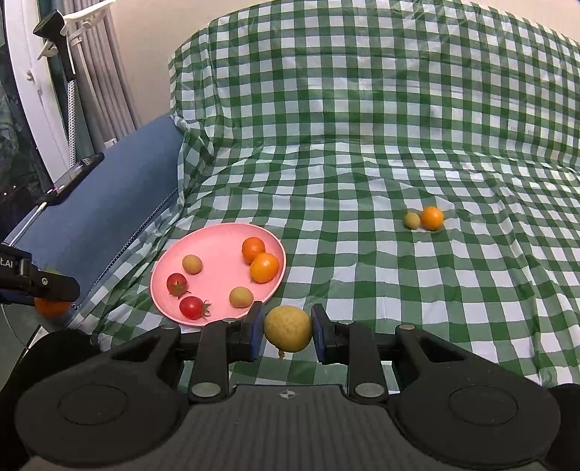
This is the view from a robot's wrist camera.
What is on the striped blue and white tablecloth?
The cloth is green and white checked.
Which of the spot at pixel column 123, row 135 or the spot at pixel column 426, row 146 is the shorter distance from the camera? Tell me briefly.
The spot at pixel column 426, row 146 is closest.
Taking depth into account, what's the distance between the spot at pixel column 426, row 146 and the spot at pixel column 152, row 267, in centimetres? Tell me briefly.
Roughly 66.3 centimeters.
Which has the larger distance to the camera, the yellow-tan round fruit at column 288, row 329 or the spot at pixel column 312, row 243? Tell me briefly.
The spot at pixel column 312, row 243 is further away.
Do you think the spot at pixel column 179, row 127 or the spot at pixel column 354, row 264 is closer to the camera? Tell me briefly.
The spot at pixel column 354, row 264 is closer to the camera.
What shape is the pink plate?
Round
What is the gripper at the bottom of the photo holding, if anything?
It is holding a round yellow-tan fruit between its black fingers.
